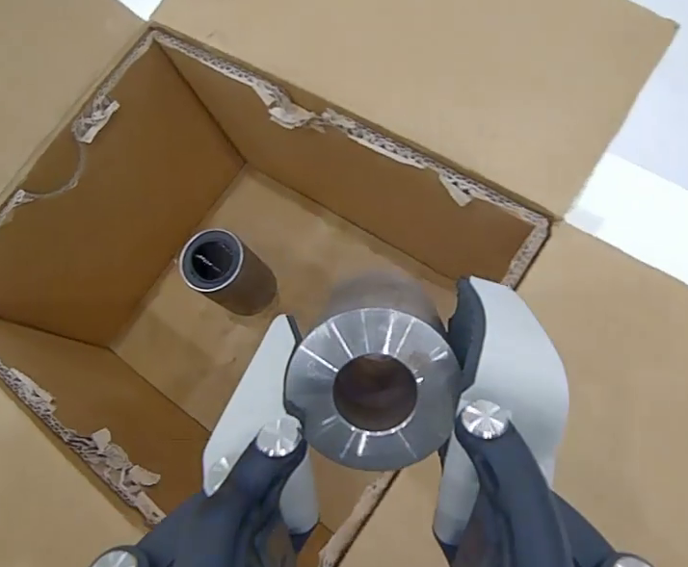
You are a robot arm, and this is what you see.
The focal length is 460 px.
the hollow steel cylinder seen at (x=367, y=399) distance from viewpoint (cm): 10
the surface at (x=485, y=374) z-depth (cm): 9
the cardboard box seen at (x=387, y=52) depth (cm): 26
